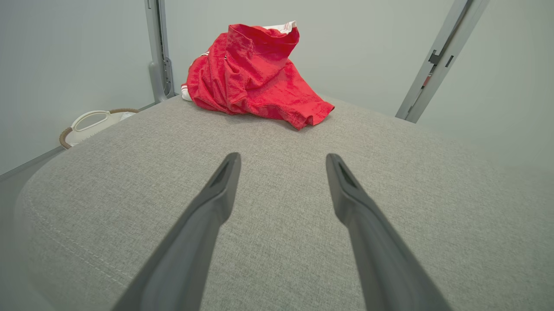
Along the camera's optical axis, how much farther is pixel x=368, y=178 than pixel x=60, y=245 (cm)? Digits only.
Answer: 9.5
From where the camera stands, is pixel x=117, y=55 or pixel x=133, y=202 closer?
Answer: pixel x=133, y=202
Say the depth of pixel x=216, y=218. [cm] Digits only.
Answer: 7.6
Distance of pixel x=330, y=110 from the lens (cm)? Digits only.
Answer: 37.2
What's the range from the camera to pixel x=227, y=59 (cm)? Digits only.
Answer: 31.2
